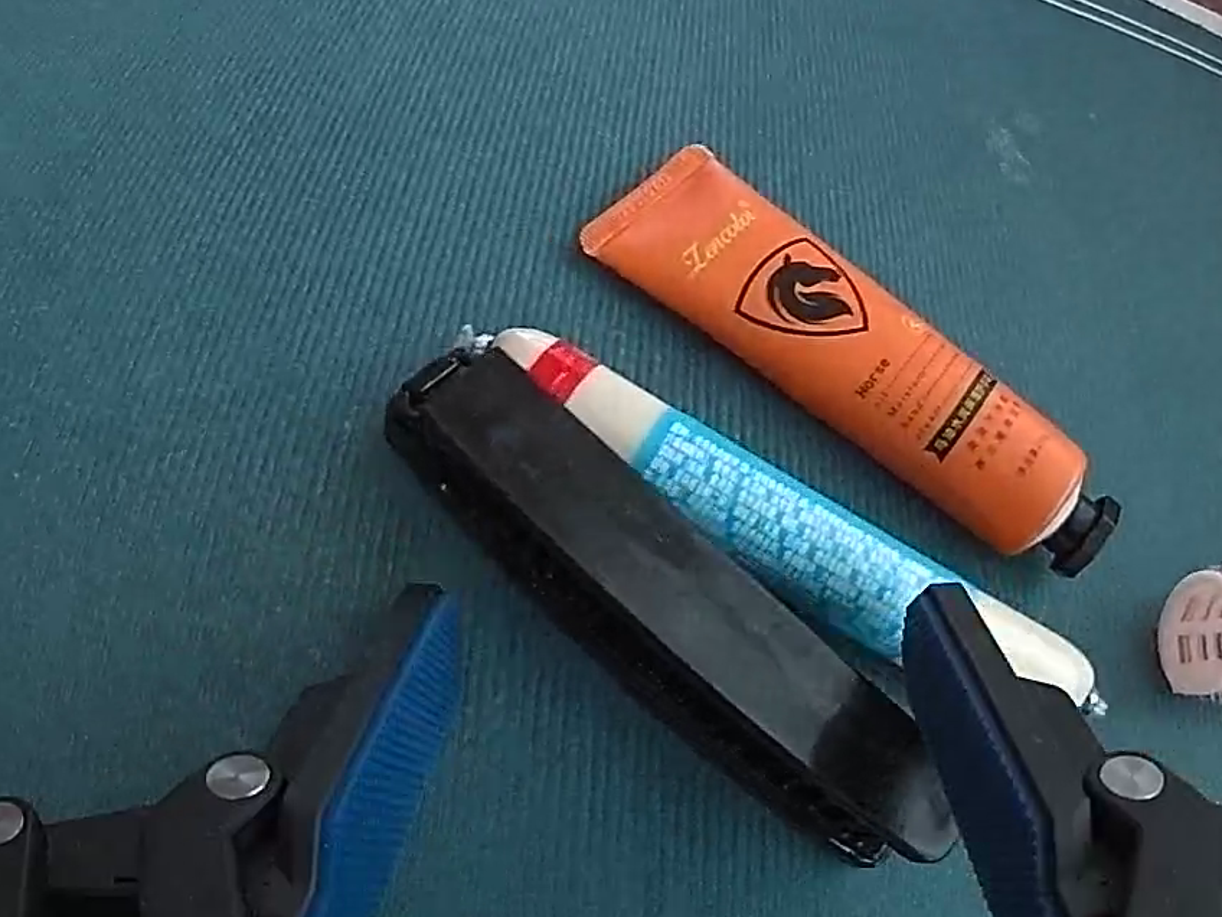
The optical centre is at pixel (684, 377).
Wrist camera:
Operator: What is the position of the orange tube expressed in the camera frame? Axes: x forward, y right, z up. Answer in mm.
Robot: (167, 3, 27)
